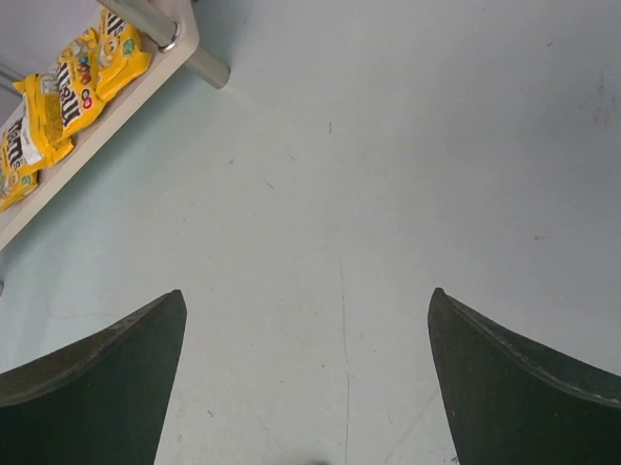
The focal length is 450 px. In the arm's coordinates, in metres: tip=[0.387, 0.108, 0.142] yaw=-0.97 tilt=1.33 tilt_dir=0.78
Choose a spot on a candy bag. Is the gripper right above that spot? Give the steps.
Candy bag: at (124, 62)
Where the gripper would land: (449, 354)
Offset right in the picture: about -0.225 m
Offset up in the picture: about 0.264 m
Picture right, in the arm's axes = (cos(yaw), sin(yaw)) = (cos(-0.97), sin(-0.97)) = (0.565, -0.825)
Picture up, in the arm's axes = (-sin(yaw), cos(yaw)) = (0.825, 0.565)
Move = offset right * picture right + offset up * picture up = -0.225 * (0.565, -0.825) + 0.264 * (0.825, 0.565) = (0.091, 0.335) m
New position = tip + move = (0.387, 0.108) + (0.091, 0.335) = (0.478, 0.443) m
Distance to move = sqrt(0.091^2 + 0.335^2) = 0.347 m
Lined up (within 0.02 m)? 0.347 >= 0.02, so no
